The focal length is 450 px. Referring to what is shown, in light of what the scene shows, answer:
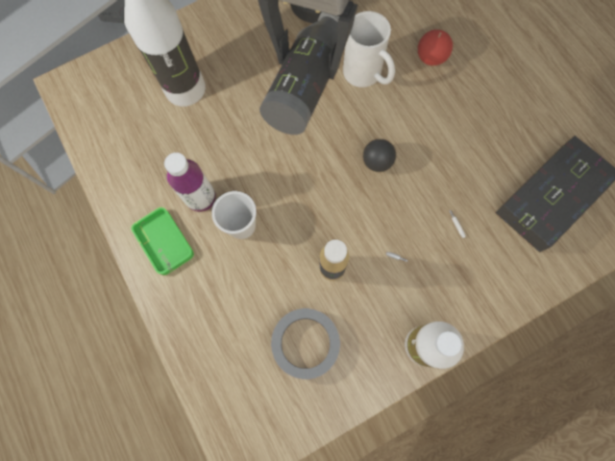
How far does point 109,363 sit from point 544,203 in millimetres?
1423

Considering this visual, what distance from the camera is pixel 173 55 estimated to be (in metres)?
0.70

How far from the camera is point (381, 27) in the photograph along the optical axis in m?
0.77

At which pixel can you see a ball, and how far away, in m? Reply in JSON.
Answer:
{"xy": [380, 155], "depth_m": 0.745}

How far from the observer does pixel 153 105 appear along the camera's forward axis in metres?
0.84

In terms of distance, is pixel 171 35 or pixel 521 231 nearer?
pixel 171 35

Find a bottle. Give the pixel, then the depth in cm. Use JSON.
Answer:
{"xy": [189, 182], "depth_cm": 67.3}

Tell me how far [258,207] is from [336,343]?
26.3 cm

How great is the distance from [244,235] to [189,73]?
0.29 m

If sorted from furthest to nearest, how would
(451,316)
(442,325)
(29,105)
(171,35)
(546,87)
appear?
(29,105), (546,87), (451,316), (171,35), (442,325)

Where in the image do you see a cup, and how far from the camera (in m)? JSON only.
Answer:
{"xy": [234, 214], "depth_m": 0.772}

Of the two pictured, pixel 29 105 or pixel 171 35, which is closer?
pixel 171 35

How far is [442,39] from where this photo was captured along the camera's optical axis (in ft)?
2.62

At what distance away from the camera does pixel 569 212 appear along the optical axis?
72.8 centimetres

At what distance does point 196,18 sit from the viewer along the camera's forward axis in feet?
2.91

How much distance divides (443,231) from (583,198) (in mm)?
222

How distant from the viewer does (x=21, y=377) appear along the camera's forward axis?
153.5cm

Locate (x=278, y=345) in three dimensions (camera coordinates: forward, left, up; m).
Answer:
(0.697, 0.045, -0.176)

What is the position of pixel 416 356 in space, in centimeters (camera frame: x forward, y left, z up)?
(65.6, -15.6, -18.2)

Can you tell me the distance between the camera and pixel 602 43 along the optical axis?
0.85 meters
